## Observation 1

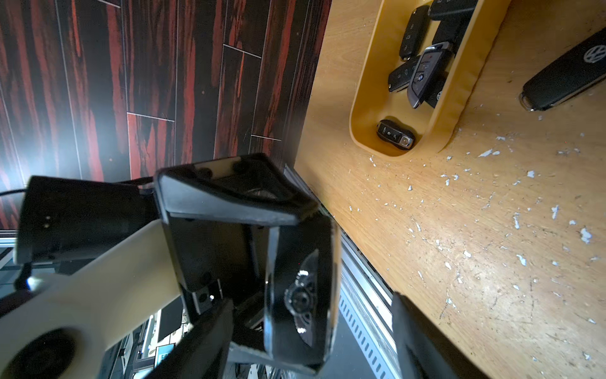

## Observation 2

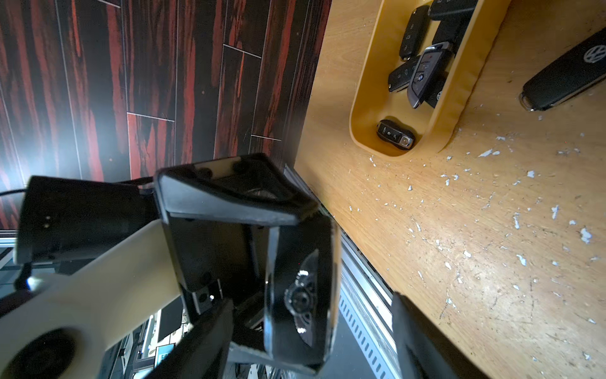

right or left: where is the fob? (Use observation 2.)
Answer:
right
